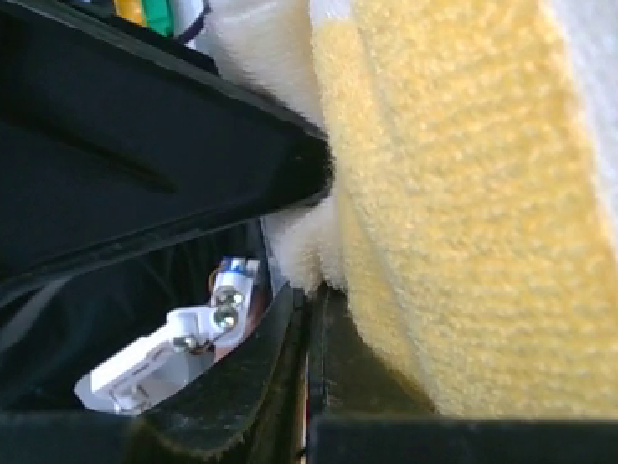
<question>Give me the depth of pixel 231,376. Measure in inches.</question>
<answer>3.7 in</answer>
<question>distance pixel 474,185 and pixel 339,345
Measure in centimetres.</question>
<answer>4.5 cm</answer>
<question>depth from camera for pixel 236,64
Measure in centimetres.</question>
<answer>13.2 cm</answer>
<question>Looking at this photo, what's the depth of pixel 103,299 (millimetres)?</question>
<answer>1100 mm</answer>
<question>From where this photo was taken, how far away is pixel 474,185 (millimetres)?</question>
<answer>68 mm</answer>
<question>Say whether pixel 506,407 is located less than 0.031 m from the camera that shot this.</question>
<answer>No</answer>
